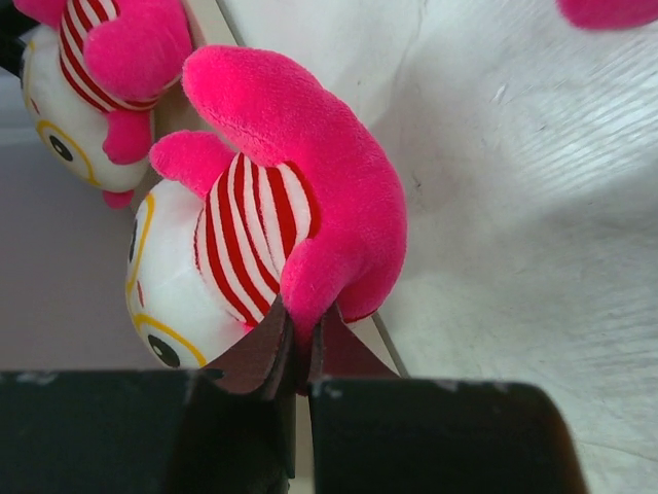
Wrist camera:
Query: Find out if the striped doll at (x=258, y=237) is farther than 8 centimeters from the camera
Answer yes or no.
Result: yes
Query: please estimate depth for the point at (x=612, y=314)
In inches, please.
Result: 6.5 inches
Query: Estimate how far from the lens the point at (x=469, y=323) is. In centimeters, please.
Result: 21.3 centimeters
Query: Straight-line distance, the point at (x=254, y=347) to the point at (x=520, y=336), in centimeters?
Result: 15.3 centimeters
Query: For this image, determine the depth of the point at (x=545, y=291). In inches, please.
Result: 7.1 inches
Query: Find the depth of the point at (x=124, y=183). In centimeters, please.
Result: 31.9 centimeters
